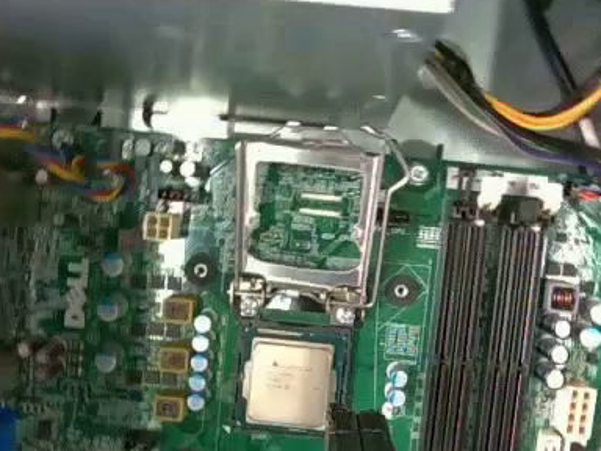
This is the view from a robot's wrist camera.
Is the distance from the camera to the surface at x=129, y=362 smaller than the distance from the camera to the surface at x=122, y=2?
Nope.
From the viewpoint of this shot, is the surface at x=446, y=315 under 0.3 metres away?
Yep.
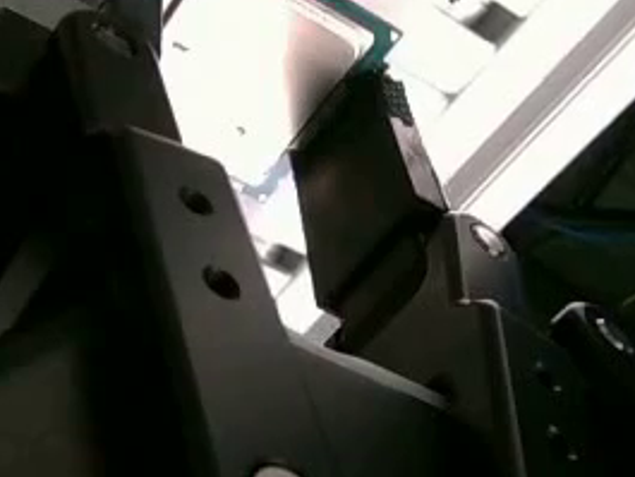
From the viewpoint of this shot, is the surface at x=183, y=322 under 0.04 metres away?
Nope.
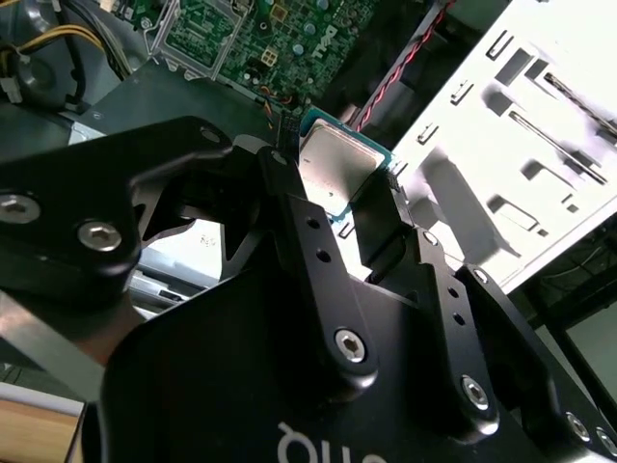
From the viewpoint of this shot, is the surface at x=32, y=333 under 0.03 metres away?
Nope.
